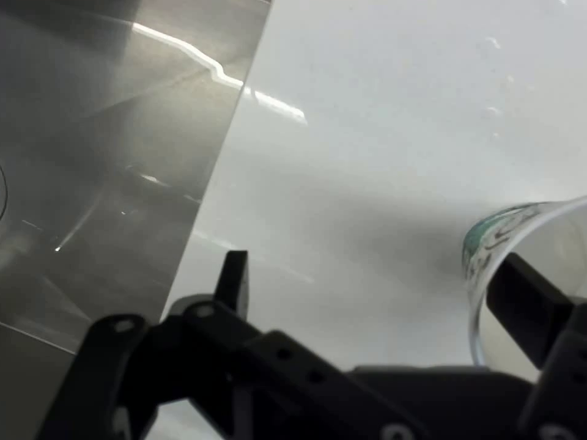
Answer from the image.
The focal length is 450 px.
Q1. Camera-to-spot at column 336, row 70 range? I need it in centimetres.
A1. Roughly 23.3 cm

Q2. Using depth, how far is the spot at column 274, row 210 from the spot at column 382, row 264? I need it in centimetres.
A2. Roughly 7.0 cm

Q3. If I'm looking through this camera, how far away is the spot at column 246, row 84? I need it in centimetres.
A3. Roughly 24.1 cm

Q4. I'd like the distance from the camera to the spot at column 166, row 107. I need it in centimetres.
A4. Roughly 41.0 cm

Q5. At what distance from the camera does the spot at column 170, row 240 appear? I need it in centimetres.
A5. Roughly 44.9 cm

